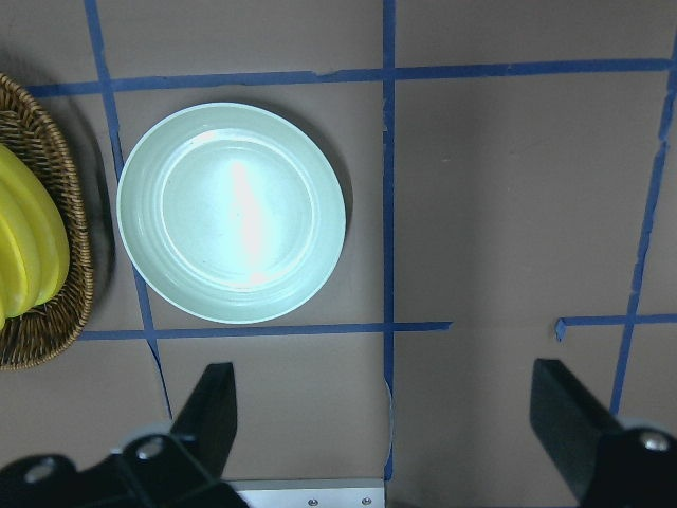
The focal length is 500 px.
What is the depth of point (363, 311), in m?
0.485
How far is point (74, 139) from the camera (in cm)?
43.1
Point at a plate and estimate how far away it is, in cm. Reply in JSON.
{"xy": [231, 209], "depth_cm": 44.4}
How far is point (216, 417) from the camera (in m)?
0.124
